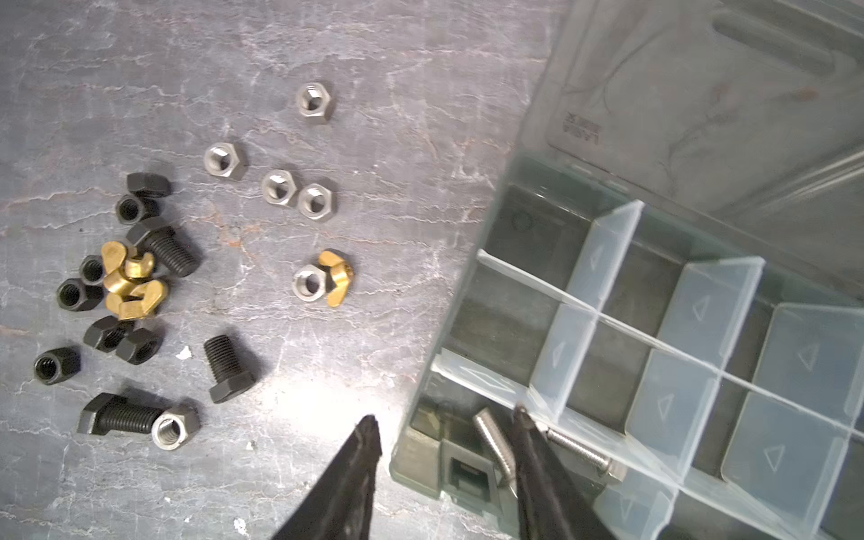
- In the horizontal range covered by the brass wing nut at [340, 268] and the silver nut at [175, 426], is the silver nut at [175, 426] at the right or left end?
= left
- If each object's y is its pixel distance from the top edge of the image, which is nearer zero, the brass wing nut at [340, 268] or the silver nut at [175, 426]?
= the brass wing nut
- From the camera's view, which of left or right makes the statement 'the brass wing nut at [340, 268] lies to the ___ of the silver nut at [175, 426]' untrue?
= left
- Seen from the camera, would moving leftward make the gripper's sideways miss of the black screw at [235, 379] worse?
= no
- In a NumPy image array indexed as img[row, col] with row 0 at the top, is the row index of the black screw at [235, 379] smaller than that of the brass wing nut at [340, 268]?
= no
